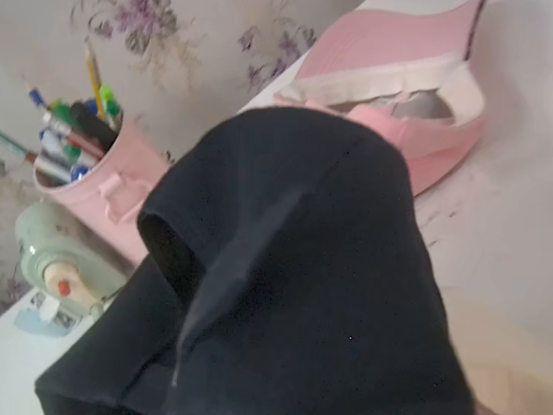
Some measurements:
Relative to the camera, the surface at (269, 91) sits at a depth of 59.3 centimeters.
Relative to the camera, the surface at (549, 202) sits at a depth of 35.0 centimeters.
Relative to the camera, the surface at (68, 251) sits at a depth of 46.1 centimeters.
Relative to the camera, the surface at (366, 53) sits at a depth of 50.7 centimeters.
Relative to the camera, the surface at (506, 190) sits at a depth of 37.4 centimeters.
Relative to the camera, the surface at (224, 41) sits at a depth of 63.5 centimeters.
